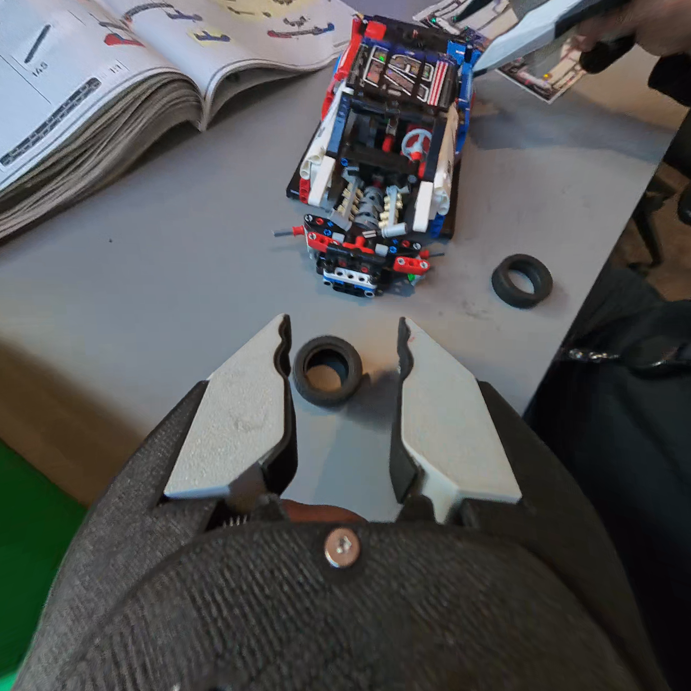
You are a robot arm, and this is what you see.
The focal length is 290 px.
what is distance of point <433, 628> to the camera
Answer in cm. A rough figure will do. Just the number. 4
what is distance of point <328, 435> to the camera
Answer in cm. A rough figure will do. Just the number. 19
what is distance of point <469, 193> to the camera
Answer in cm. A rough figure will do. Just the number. 27
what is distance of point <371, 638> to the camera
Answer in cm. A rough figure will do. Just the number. 4
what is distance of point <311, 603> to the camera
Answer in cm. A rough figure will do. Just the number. 4
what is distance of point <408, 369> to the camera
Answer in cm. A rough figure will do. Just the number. 10
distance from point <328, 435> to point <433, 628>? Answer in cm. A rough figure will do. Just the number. 15
